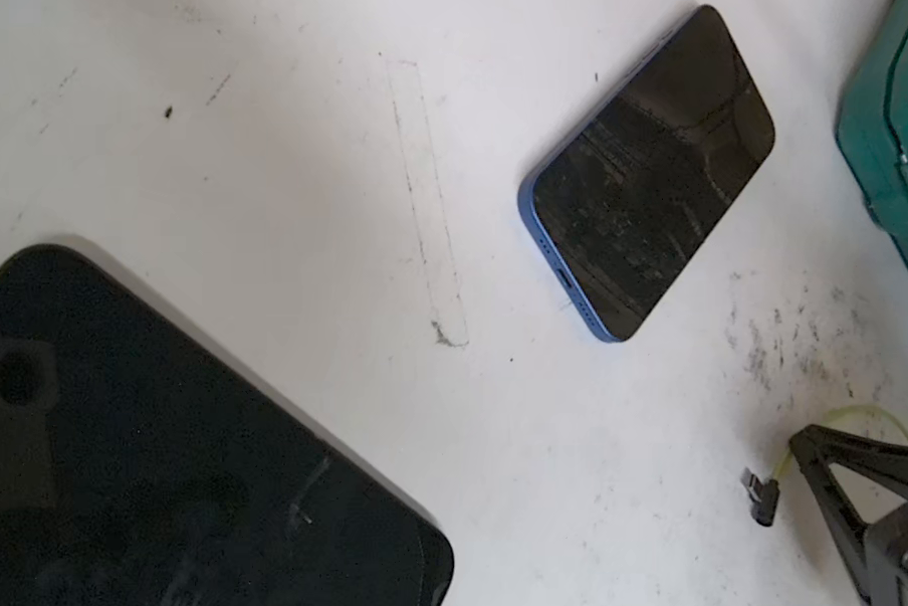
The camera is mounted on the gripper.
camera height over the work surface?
Approx. 0.186 metres
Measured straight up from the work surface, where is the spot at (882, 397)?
Approx. 0.000 metres
